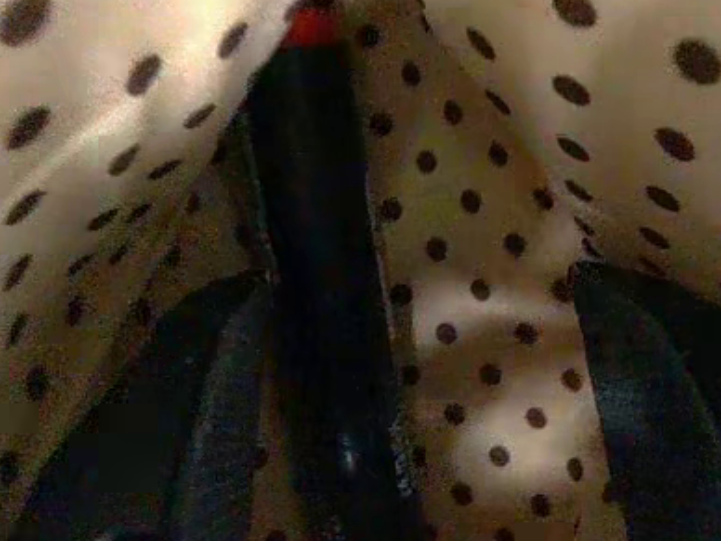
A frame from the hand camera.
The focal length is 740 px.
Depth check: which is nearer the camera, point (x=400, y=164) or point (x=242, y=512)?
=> Point (x=242, y=512) is closer.
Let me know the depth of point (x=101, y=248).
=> The depth is 3.4 inches.
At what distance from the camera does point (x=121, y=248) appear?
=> Looks like 3.6 inches.
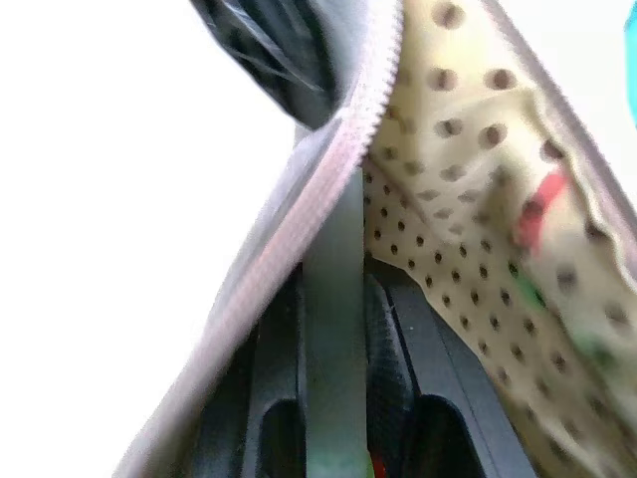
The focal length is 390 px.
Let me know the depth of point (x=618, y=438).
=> The depth is 2.7 inches.
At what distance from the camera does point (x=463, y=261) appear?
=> Looks like 3.6 inches.
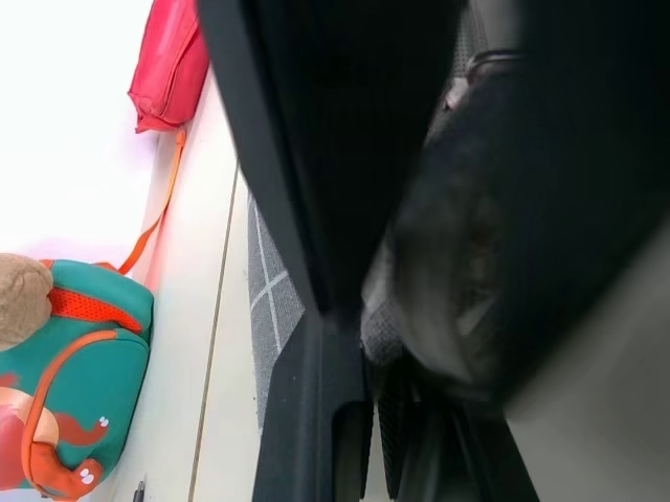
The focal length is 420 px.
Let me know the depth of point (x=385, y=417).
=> The depth is 2.7 inches.
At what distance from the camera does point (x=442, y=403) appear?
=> Looks like 2.4 inches.
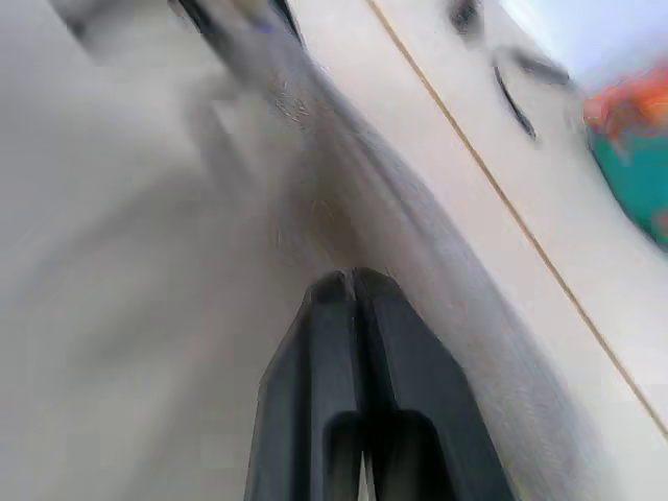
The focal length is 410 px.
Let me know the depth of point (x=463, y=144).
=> The depth is 12.6 inches.
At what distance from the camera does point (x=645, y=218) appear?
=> Looks like 15.4 inches.
